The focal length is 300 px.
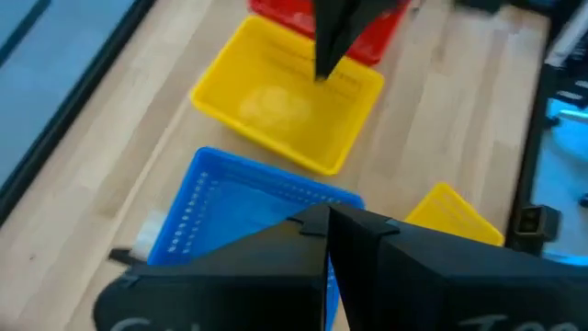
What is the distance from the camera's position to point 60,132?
0.47 m

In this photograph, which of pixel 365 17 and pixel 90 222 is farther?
pixel 90 222

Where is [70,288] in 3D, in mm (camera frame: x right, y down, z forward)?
(-319, 169, 415)

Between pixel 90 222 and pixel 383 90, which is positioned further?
pixel 383 90

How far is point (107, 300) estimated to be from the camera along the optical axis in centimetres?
3.8

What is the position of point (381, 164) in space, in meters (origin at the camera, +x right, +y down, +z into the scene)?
(0.140, -0.007, 0.489)

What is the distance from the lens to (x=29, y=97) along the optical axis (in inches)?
51.81

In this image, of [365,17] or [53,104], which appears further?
[53,104]

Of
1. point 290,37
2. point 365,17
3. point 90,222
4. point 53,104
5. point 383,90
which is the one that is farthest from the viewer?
point 53,104

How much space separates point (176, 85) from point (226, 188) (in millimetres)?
297

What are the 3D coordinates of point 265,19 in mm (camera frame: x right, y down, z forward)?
(-33, -159, 316)

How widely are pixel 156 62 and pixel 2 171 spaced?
1200 millimetres

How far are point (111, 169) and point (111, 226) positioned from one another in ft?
0.29

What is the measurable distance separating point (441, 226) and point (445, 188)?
0.07 metres

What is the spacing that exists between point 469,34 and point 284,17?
445 millimetres

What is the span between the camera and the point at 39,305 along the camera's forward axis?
407 mm

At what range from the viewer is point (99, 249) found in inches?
17.01

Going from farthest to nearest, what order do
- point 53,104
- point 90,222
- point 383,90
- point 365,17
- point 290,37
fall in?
point 53,104 > point 383,90 > point 90,222 > point 290,37 > point 365,17

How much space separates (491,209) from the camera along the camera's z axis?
0.48 m

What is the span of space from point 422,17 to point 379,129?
0.27m

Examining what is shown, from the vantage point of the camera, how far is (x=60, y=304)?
0.41 meters

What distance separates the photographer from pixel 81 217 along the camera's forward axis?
1.455 feet

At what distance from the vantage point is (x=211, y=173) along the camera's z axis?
290 mm
